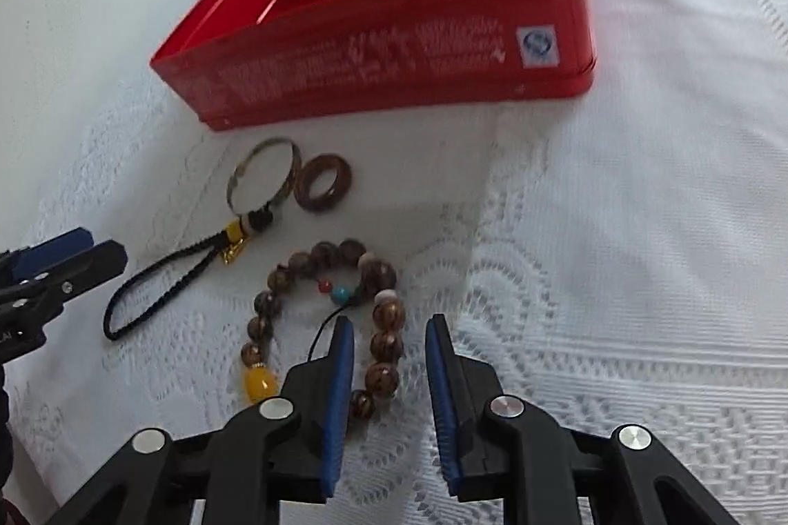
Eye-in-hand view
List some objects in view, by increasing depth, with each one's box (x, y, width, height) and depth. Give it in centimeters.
- brown beaded bracelet: [240, 239, 165, 182], 15.4 cm
- black braided cord: [103, 204, 171, 137], 19.4 cm
- brown ring: [293, 154, 60, 59], 20.1 cm

